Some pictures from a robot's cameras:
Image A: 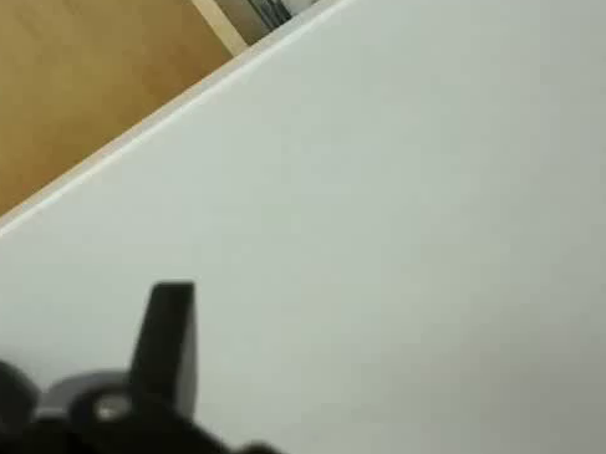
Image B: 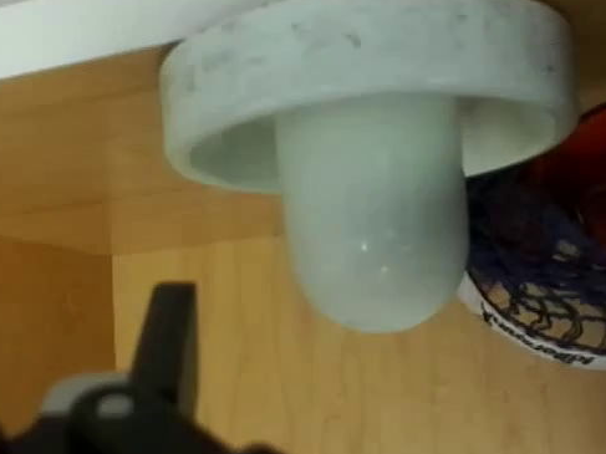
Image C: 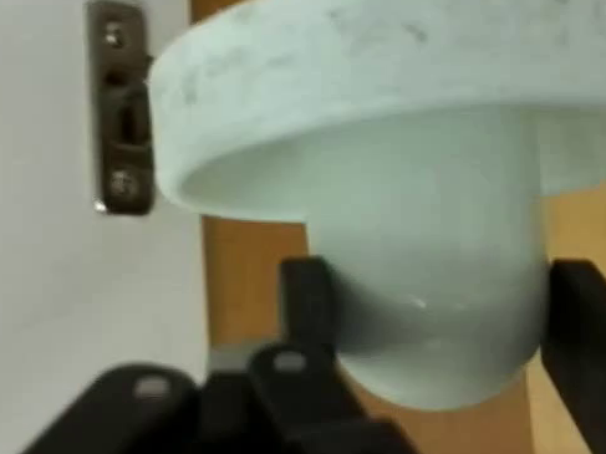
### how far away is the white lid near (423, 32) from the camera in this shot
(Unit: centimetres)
roughly 13.1 cm

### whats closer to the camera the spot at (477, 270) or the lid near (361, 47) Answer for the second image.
the lid near (361, 47)

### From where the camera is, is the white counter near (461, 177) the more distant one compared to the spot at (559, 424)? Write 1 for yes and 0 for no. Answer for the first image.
0

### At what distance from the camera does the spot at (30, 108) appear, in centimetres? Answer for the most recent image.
roughly 24.6 cm

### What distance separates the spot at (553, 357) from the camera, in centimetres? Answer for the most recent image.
roughly 16.5 cm

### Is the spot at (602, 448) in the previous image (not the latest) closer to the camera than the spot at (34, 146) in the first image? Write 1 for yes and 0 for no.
1

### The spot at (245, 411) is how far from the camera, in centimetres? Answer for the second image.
roughly 48.1 cm

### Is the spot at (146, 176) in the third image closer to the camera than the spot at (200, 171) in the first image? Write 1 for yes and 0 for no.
1

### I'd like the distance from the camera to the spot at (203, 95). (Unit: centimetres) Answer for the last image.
roughly 14.4 cm

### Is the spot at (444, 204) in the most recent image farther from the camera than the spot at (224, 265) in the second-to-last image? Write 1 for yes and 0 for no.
0

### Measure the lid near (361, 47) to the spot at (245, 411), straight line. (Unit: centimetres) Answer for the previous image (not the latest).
roughly 33.0 cm

